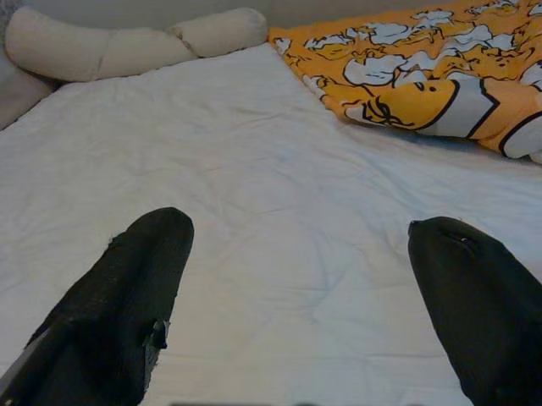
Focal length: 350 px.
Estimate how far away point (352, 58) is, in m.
0.796
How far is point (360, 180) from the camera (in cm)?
43.9
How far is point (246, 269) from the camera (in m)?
0.352
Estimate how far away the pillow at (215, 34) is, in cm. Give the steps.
True size ≈ 26.0 cm
Edges: (184, 43), (265, 21)
Apparent size = √((265 − 184)² + (43 − 21)²) = 84 px
Distance = focal length × true size ÷ apparent size = 350 × 26.0 ÷ 84 = 108.3 cm
